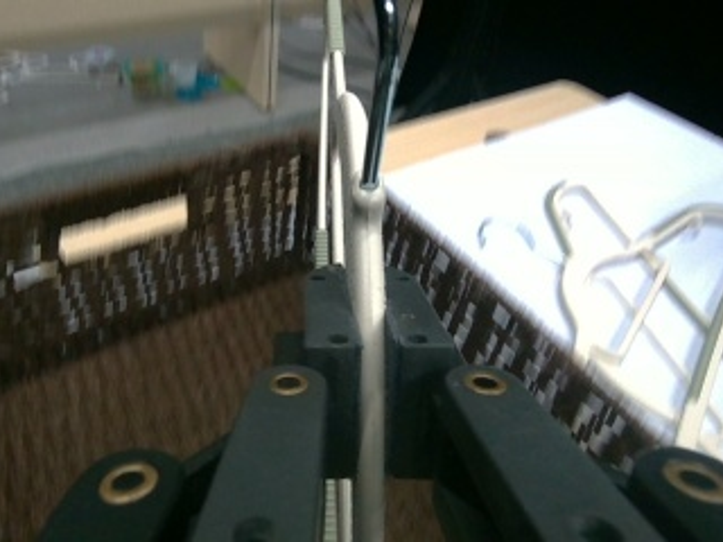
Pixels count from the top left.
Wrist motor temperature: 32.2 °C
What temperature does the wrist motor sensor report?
32.2 °C
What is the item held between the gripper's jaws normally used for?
Hanging clothes
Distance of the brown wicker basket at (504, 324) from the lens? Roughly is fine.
Somewhere near 247mm.
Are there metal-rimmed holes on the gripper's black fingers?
Yes, the black fingers have gold-coloured rings around some of their holes.
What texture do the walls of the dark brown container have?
A woven texture
